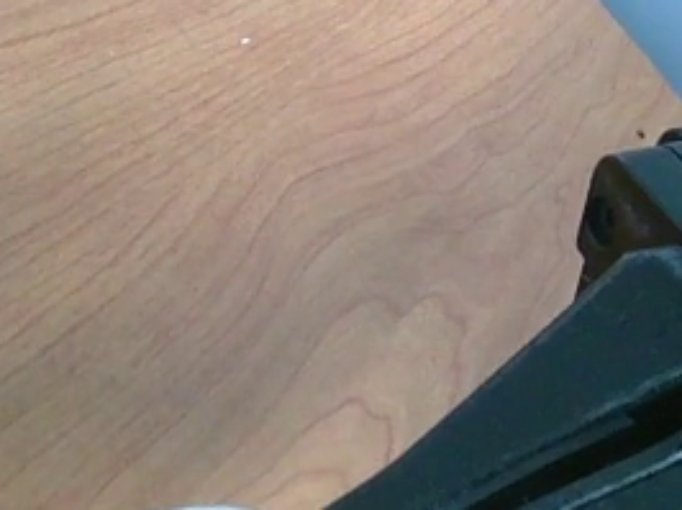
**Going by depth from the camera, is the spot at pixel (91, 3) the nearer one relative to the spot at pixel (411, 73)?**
Yes

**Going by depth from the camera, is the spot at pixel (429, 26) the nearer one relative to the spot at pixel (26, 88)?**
No

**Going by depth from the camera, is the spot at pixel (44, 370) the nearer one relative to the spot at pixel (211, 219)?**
Yes

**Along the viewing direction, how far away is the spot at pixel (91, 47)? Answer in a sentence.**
The distance from the camera to the spot at pixel (91, 47) is 30.2 cm.

